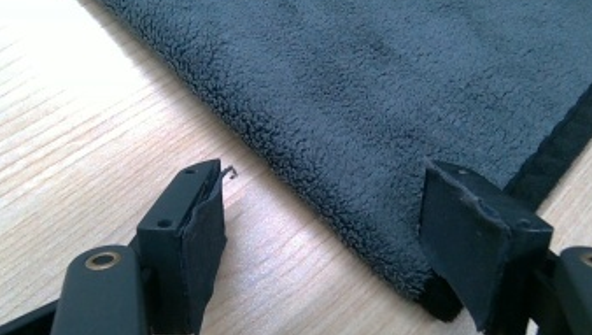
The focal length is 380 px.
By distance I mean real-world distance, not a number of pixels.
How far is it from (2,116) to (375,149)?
12.3 centimetres

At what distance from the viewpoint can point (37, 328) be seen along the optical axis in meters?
0.060

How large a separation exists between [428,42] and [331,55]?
0.126ft

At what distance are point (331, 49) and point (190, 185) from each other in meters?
0.077

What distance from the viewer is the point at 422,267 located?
0.299 feet

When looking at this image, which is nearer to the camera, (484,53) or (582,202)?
(582,202)

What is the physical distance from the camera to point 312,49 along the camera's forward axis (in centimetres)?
13.4

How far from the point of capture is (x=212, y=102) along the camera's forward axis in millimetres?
131

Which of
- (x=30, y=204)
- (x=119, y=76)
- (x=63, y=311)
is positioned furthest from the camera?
(x=119, y=76)

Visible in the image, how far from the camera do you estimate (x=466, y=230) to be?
0.077 meters

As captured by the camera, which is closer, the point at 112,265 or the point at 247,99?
the point at 112,265

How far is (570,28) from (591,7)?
22mm

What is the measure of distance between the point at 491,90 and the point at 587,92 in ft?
0.148

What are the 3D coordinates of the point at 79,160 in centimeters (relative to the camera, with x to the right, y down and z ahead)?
(-6.9, -0.2, 11.9)

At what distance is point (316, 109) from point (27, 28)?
121mm

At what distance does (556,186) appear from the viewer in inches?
4.84

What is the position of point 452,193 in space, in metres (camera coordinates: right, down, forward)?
(0.034, 0.006, 0.083)

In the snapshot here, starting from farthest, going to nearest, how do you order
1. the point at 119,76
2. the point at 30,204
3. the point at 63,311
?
the point at 119,76, the point at 30,204, the point at 63,311

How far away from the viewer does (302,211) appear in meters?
0.114

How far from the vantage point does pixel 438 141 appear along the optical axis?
113mm

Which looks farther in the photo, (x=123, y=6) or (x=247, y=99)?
(x=123, y=6)

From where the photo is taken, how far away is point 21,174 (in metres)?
0.114

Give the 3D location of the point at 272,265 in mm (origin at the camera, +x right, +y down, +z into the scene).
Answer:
(-7, 27, 105)
